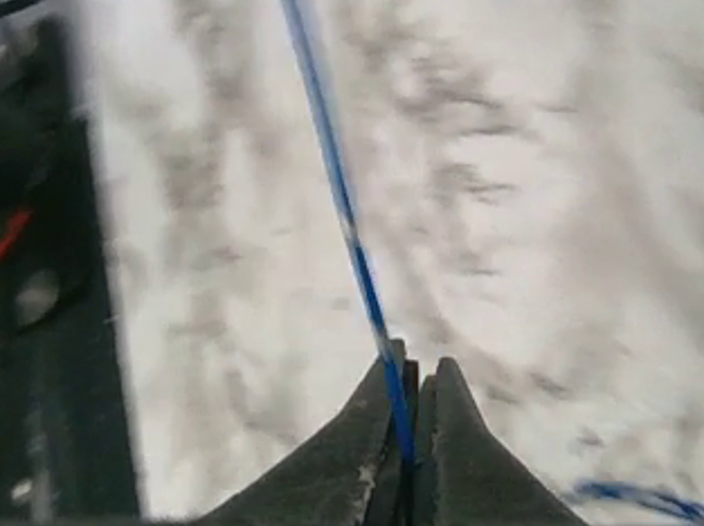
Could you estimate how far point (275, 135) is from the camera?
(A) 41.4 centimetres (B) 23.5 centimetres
(A) 41.4 centimetres
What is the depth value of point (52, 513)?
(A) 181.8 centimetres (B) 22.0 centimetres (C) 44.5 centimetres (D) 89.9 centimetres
(C) 44.5 centimetres
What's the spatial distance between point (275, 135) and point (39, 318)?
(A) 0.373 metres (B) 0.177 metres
(B) 0.177 metres
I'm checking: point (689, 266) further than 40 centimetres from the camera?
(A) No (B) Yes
(A) No
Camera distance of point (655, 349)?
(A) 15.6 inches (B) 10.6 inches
(B) 10.6 inches
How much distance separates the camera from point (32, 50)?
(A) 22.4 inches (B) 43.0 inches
(A) 22.4 inches
